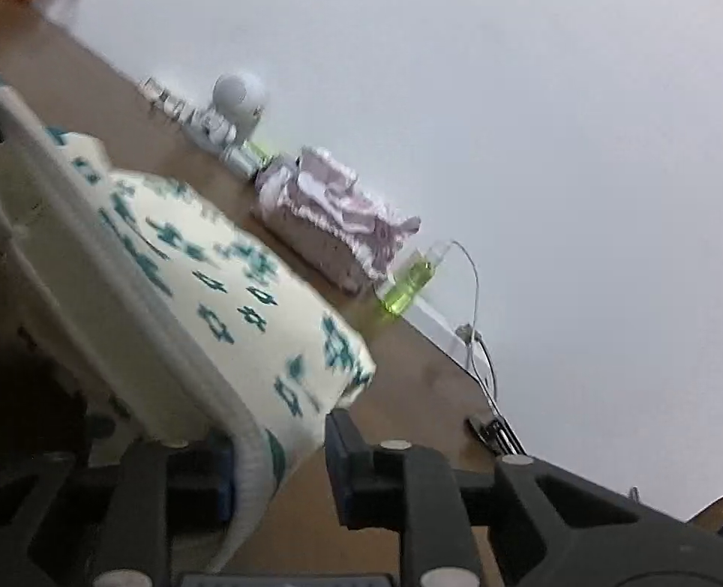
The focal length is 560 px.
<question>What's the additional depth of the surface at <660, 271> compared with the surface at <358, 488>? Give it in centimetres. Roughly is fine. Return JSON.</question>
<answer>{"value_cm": 83}</answer>
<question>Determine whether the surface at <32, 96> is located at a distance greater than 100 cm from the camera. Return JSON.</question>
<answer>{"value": false}</answer>
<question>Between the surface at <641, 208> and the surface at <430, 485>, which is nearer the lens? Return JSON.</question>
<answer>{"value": "surface at <430, 485>"}</answer>
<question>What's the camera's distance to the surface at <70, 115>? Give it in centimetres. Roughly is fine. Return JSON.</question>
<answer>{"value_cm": 48}</answer>
